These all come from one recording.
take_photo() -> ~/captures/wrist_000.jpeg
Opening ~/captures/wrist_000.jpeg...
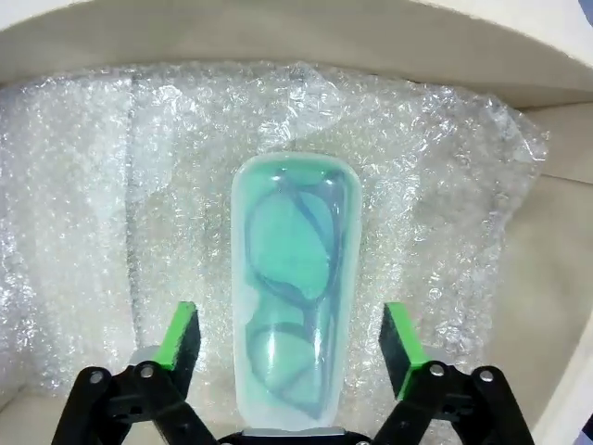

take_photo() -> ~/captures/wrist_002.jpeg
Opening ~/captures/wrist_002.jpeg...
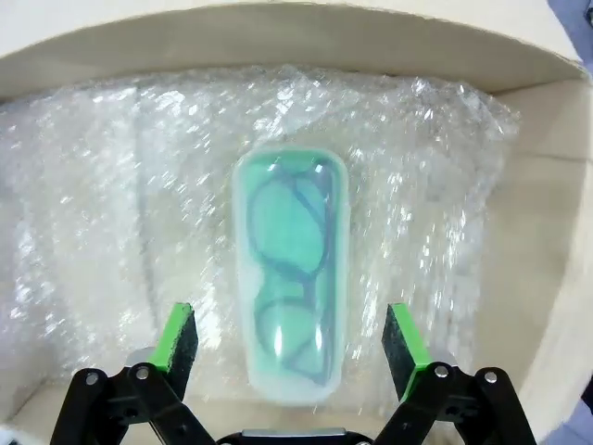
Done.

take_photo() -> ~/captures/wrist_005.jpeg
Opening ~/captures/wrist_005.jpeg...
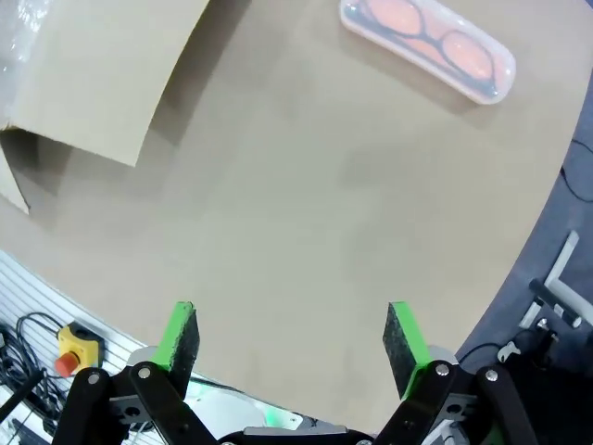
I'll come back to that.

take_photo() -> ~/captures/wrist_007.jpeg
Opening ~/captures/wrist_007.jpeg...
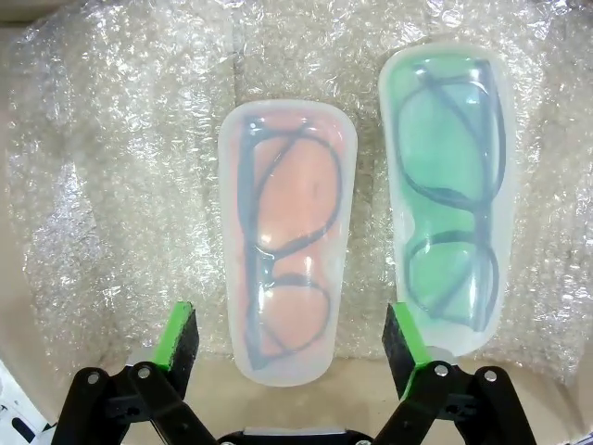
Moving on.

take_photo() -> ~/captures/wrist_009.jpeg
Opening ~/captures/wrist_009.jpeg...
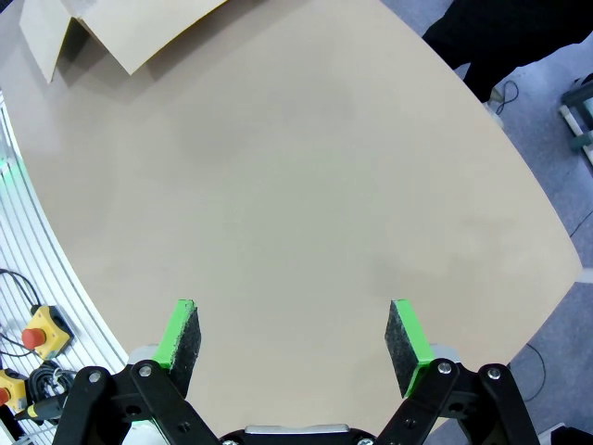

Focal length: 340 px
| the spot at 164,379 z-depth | 8.7 cm |
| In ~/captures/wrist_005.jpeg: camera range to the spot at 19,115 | 19.8 cm |
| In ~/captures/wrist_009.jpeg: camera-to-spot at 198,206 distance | 40.3 cm |
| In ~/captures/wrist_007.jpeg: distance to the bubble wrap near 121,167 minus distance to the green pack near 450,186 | 2.6 cm |
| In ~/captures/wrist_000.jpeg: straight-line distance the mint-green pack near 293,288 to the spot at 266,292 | 1.5 cm |
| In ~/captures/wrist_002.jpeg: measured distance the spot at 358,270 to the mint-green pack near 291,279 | 4.2 cm |
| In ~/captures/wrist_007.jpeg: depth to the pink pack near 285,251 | 17.3 cm |
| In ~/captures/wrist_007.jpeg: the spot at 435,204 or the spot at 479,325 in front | the spot at 435,204 |
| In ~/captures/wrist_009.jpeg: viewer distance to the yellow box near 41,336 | 46.5 cm |
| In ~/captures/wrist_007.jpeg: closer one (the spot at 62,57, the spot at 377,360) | the spot at 62,57 |
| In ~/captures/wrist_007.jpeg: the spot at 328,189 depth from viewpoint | 16.2 cm |
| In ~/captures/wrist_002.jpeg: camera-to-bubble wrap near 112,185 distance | 19.5 cm |
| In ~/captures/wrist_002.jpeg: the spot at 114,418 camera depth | 8.2 cm |
